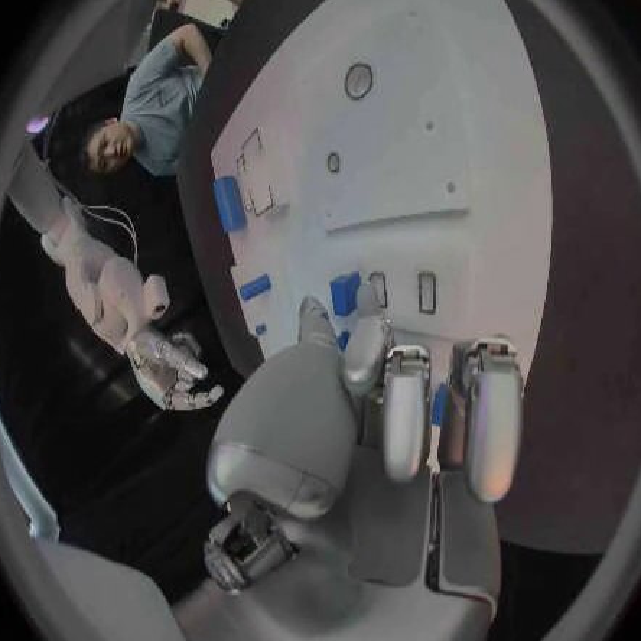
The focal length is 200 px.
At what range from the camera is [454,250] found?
9.8 cm

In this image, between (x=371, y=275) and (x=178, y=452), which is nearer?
(x=371, y=275)

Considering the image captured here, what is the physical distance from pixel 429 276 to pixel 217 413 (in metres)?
1.214

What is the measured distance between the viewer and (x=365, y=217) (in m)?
0.126

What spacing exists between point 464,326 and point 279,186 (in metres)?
0.178

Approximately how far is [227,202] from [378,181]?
0.191m

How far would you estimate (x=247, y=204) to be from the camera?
219 mm

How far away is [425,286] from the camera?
0.383ft

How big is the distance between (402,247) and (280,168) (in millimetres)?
125

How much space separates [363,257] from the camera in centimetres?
14.4

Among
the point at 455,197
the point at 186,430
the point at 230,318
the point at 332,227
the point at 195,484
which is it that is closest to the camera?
the point at 455,197

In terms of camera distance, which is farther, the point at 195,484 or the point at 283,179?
the point at 195,484

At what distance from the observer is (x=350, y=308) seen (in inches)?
5.64

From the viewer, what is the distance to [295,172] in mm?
157

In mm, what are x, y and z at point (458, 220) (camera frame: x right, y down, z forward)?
(79, -48, 91)

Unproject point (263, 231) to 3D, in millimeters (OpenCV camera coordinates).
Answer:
(-68, -85, 220)

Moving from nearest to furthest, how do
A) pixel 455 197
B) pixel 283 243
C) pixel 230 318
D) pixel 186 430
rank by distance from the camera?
pixel 455 197 → pixel 283 243 → pixel 230 318 → pixel 186 430

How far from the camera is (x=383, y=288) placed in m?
0.139

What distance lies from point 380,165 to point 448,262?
0.209 ft

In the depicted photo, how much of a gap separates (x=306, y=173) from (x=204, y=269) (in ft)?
1.406

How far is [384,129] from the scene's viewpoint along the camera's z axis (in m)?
0.094

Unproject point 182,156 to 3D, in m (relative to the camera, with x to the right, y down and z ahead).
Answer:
(-0.335, -0.319, 0.345)

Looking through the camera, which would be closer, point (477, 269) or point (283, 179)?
point (477, 269)
